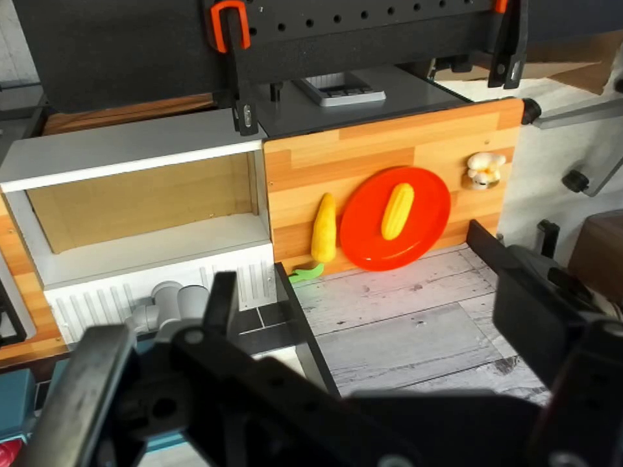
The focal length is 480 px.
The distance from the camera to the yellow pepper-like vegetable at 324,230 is 75 cm.
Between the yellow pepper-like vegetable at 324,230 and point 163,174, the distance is 26 cm.
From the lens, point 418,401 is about 9 cm away.
